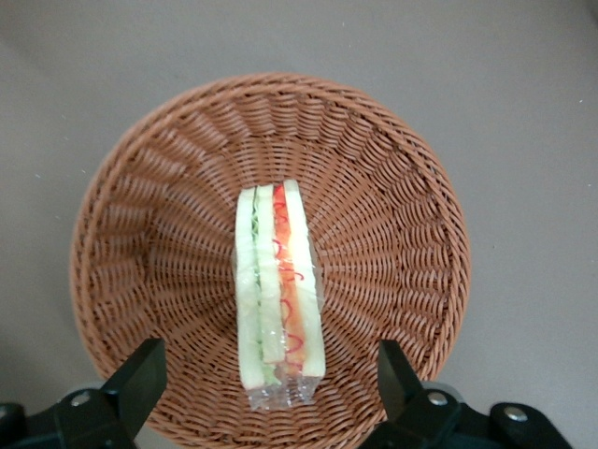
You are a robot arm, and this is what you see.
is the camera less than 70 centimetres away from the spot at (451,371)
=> yep
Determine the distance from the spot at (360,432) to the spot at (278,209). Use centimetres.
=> 18.4
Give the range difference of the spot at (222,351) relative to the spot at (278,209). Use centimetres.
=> 4.4
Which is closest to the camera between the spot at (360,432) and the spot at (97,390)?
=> spot at (97,390)
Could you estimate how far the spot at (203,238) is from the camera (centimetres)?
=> 30.0
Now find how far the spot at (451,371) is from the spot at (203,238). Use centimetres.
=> 26.5
